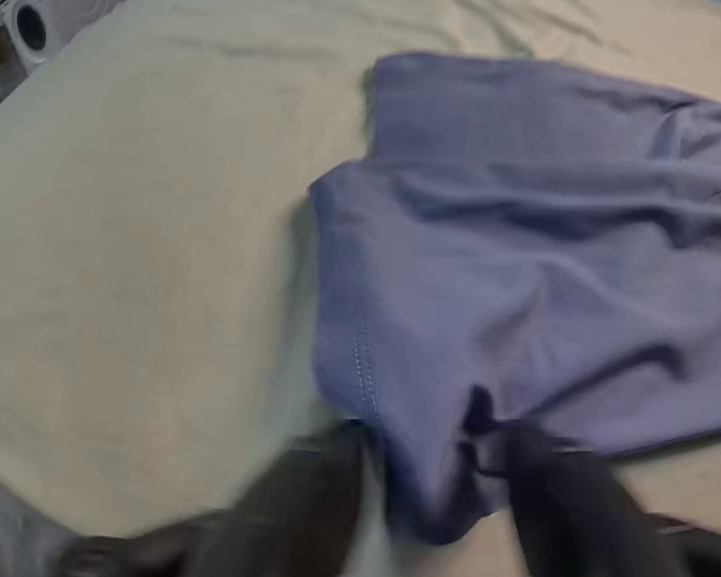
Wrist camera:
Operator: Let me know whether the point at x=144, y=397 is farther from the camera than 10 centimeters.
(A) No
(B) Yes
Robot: B
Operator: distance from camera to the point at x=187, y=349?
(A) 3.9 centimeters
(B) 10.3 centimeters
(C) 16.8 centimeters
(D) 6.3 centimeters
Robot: C
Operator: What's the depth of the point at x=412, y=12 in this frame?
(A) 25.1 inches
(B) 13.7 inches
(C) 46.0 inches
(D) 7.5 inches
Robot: B
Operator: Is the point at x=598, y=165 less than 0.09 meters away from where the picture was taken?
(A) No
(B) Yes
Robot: A
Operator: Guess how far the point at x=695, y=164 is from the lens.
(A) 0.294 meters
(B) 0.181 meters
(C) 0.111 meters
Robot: B
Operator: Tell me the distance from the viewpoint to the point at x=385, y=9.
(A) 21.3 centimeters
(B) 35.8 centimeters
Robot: B
